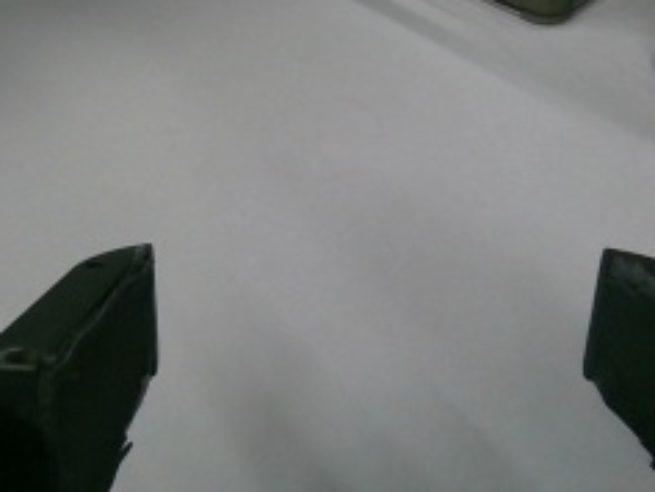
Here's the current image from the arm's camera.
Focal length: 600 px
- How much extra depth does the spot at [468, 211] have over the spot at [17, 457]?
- By about 3.9 inches.
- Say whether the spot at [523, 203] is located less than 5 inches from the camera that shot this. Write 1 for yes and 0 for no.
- 0
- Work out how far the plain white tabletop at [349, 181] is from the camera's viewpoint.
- 6.9 inches or so.
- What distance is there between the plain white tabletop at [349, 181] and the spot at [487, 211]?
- I get 1.6 inches.
